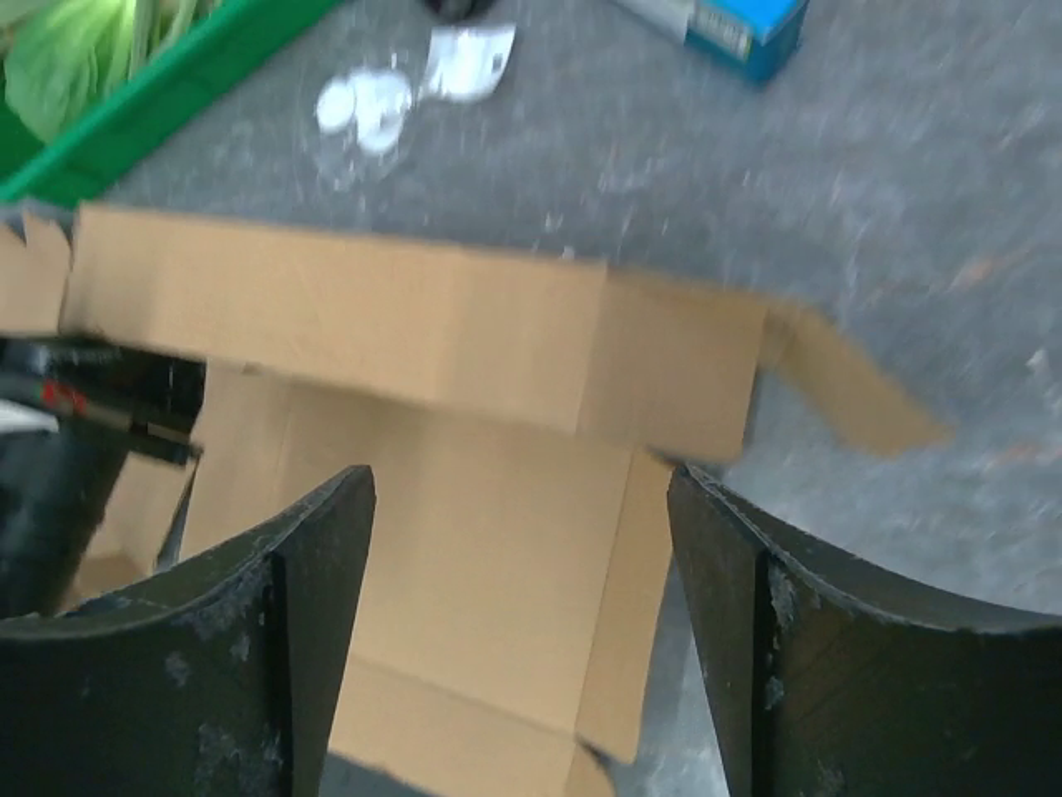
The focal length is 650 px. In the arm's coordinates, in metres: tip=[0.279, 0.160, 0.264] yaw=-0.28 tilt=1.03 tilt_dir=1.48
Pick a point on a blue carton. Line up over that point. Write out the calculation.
Blue carton: pixel (754, 34)
Spot straight below the gripper: (647, 477)
Gap right in the picture ~ 0.073 m
Gap up in the picture ~ 0.239 m
Picture right, in the arm's axes = (cos(yaw), sin(yaw)) = (cos(-0.28), sin(-0.28)) = (0.961, -0.276)
Picture up, in the arm's axes = (-sin(yaw), cos(yaw)) = (0.276, 0.961)
Move = gap right * picture right + gap up * picture up = 0.073 * (0.961, -0.276) + 0.239 * (0.276, 0.961) = (0.136, 0.210) m
Target = tip + move = (0.279, 0.160) + (0.136, 0.210) = (0.415, 0.370) m
Distance to move = sqrt(0.136**2 + 0.210**2) = 0.250 m
Lined up already (within 0.02 m)? 0.250 >= 0.02, so no
